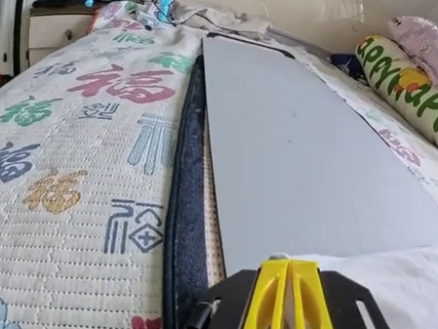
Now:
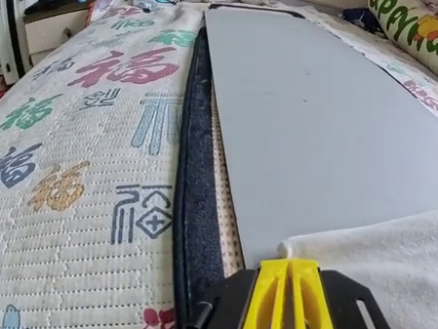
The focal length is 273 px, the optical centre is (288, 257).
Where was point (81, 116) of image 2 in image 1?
[80, 125]
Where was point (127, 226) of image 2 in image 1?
[120, 237]
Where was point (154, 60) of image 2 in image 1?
[152, 81]
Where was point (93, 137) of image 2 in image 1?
[91, 147]
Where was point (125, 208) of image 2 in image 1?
[119, 221]
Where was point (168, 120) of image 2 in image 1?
[163, 143]
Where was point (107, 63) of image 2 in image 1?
[107, 76]
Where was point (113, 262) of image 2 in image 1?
[105, 269]
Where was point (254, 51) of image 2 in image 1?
[246, 87]
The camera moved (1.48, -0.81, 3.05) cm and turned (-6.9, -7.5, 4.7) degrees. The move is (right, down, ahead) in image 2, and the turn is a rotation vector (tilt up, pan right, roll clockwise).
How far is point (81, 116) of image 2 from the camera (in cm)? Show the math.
In image 1: (80, 125)
Lens distortion: too large to triangulate
Depth by eye: about 32.1 cm
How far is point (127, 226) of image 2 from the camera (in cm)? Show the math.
In image 1: (120, 237)
Lens distortion: too large to triangulate
Depth by eye: about 24.0 cm
